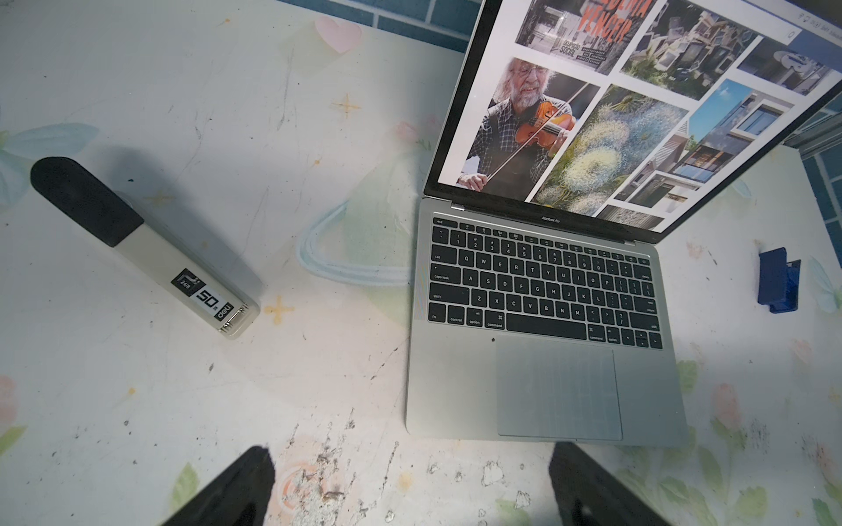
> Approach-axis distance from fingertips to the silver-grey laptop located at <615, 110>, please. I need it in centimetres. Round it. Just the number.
21
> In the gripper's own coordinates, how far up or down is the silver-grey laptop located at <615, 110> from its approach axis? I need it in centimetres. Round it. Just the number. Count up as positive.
10
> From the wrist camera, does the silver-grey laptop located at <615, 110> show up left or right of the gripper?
right
